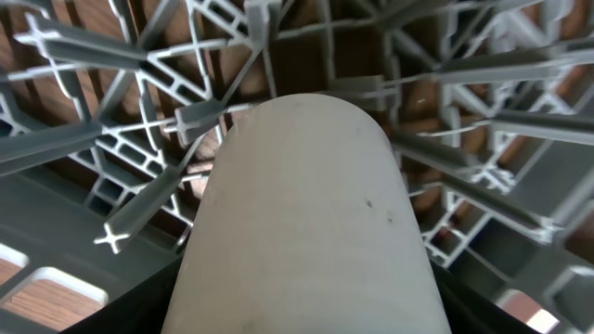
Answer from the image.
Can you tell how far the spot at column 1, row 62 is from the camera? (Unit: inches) 6.8 inches.
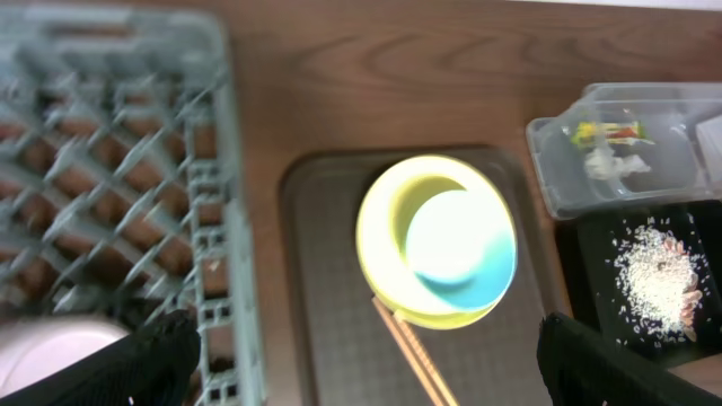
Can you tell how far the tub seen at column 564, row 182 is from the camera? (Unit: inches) 18.8 inches.
